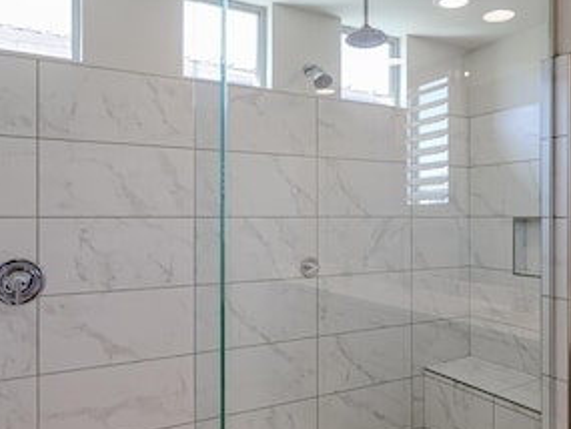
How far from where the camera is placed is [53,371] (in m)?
2.29

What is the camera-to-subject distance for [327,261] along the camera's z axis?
249cm

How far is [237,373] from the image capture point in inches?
87.4

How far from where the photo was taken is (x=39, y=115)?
2.26 m

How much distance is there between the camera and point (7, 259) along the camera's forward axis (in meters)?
2.22

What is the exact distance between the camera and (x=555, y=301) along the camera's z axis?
73.2 inches

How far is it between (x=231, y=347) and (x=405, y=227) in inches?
39.9

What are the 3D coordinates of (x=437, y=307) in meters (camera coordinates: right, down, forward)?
(0.79, 0.48, 2.61)

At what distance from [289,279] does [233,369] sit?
0.46 meters

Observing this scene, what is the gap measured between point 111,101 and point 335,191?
3.47ft

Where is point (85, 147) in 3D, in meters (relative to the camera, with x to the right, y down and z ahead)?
(-0.82, -0.28, 2.33)

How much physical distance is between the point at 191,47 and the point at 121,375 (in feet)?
4.63

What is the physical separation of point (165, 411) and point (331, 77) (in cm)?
168

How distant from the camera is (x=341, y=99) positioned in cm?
244

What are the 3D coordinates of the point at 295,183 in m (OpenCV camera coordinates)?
(0.06, -0.14, 2.44)

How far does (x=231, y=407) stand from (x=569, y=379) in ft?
4.35

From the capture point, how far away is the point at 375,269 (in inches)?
101

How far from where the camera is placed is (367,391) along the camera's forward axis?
2579 millimetres
